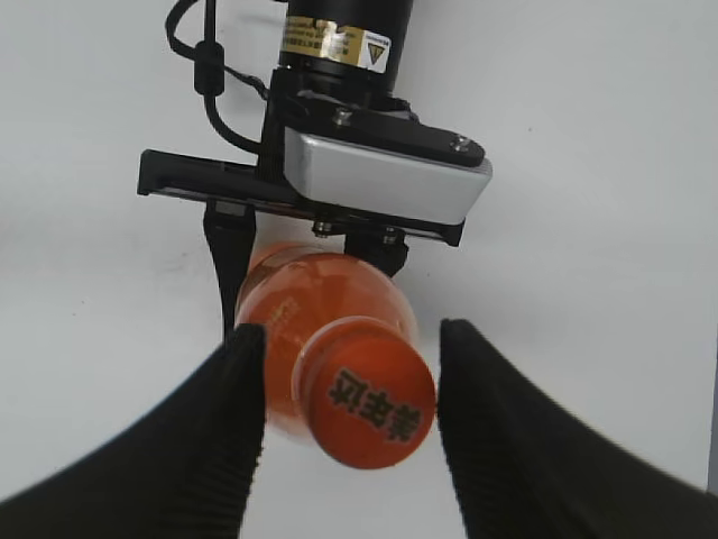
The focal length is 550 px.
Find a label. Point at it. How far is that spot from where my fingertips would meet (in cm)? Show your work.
Where the fingertips would meet: pixel (355, 366), depth ≈ 12.1 cm
Label: pixel (350, 45), depth ≈ 28.6 cm
Ahead = object depth - fingertip depth = 28.6 - 12.1 = 16.5 cm
Right of the fingertips ≈ -0.4 cm
Down from the fingertips ≈ -13.2 cm
Distance = √(ahead² + right² + down²) = √(16.5² + (-0.4)² + (-13.2)²) = 21.1 cm
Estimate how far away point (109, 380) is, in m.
0.38
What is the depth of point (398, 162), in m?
0.23
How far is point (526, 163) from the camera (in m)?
0.44
